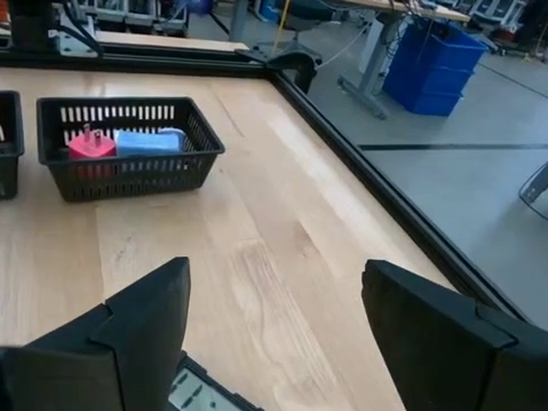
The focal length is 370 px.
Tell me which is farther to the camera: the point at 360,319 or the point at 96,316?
the point at 360,319

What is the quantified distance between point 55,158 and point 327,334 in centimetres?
28.3

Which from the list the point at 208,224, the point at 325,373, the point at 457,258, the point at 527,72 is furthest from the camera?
the point at 527,72

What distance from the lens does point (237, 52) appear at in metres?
0.650

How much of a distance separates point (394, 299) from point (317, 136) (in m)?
0.443

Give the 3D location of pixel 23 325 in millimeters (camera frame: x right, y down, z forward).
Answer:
(-157, 75, 215)

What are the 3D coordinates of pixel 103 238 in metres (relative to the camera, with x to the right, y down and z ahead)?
(-0.137, 0.027, 0.284)

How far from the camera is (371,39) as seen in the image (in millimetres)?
3043

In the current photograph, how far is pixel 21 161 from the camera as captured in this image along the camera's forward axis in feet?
1.072

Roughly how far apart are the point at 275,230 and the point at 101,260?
15.3cm

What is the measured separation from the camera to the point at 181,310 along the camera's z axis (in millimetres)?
90

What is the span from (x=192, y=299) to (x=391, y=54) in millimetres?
3182

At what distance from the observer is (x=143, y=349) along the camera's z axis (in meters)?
0.067

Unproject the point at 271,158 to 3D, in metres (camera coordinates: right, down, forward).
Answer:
(-0.004, -0.056, 0.442)

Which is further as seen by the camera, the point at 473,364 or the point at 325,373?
the point at 325,373

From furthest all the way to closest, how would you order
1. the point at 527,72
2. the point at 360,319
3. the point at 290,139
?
1. the point at 527,72
2. the point at 290,139
3. the point at 360,319

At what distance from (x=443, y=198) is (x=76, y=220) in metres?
2.156

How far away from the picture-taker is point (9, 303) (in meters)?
0.223

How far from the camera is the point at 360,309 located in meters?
0.300

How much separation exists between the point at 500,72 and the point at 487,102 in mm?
1366

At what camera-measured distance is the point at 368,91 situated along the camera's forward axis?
2.995m

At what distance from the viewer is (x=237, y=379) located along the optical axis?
9.00 inches

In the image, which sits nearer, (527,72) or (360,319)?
(360,319)
